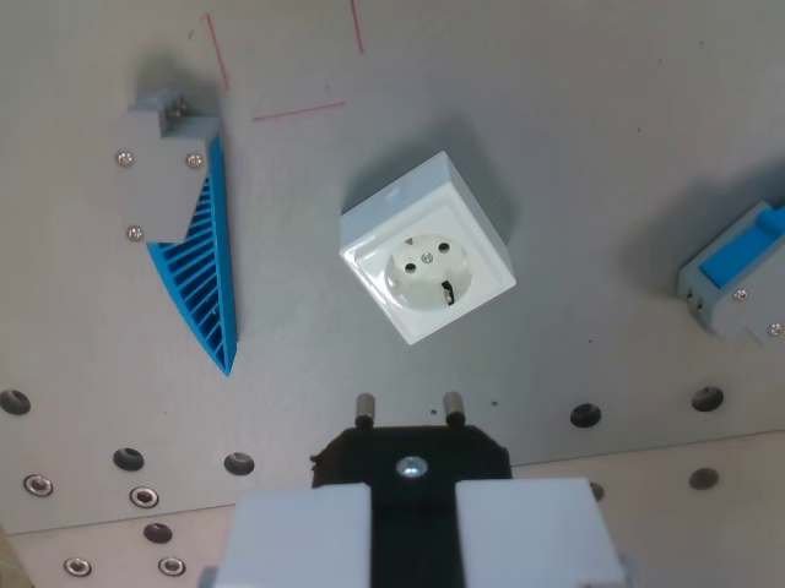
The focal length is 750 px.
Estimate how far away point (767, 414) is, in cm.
44.3
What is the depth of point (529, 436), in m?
0.45
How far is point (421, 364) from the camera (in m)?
0.42
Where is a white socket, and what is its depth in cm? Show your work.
Position in the image: (421, 244)
Opposite edges: (384, 190), (463, 312)
Size in the image = √((463 − 384)² + (312 − 190)²) = 145 px
True size ≈ 7.0 cm
Distance = focal length × true size / size in the image = 750 × 7.0 / 145 = 36.2 cm
